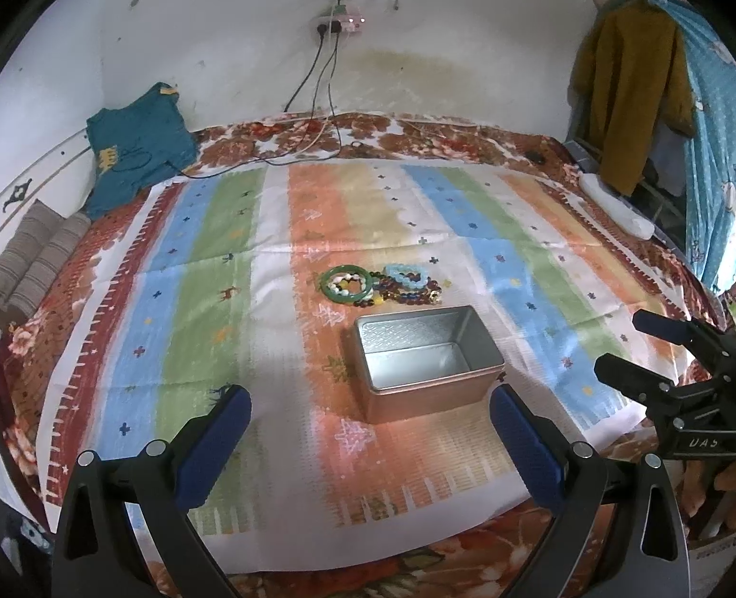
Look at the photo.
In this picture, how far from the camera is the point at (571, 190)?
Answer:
34.9 inches
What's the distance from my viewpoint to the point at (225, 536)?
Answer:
6.8 inches
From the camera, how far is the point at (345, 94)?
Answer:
35.6 inches
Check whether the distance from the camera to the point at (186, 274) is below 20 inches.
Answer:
yes
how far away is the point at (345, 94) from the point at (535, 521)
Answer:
48.9 inches
